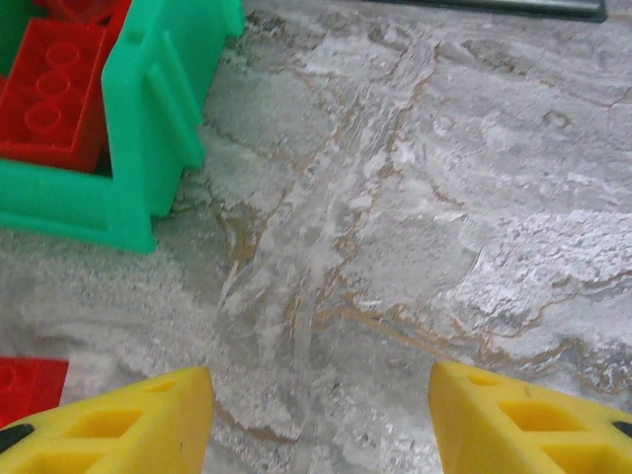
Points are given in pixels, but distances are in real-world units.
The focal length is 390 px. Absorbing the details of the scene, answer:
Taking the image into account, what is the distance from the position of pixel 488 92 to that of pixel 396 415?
0.175 meters

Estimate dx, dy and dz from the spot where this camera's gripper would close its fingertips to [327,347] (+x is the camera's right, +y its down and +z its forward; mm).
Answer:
(3, 11, 72)

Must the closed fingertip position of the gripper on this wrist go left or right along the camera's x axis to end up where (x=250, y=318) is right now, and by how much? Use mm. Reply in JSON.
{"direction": "left", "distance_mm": 30}

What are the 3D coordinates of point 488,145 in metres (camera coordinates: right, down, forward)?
(0.089, -0.048, 0.201)

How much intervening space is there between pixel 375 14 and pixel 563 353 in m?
0.211

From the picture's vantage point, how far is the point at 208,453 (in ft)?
0.494

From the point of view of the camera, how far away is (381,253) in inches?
7.08

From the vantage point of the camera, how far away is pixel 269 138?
202 millimetres

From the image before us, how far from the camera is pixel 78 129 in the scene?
148 millimetres

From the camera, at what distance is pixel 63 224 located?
5.84 inches

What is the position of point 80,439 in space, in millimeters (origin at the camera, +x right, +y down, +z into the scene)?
(-37, 32, 60)

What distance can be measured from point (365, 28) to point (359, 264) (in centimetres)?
14.8

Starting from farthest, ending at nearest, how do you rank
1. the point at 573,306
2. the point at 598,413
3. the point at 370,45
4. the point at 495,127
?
the point at 370,45, the point at 495,127, the point at 573,306, the point at 598,413

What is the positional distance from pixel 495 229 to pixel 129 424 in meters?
0.169

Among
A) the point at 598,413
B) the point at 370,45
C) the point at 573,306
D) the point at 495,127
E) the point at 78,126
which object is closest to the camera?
the point at 598,413

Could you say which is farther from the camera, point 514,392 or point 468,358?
point 468,358

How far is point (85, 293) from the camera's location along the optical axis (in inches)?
6.80

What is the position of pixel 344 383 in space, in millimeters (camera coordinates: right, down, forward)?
(11, 61, 160)

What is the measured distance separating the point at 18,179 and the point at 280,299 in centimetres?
11.2

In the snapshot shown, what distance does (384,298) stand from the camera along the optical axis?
6.78 inches

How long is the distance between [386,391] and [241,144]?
0.452 feet

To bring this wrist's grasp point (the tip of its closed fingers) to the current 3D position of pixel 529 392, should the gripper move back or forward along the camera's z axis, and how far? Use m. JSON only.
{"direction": "back", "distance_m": 0.020}

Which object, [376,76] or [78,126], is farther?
[376,76]

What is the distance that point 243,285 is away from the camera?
17.4 centimetres

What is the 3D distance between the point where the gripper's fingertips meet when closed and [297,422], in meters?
0.073

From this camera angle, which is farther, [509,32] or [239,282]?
[509,32]

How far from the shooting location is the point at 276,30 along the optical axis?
0.229 m
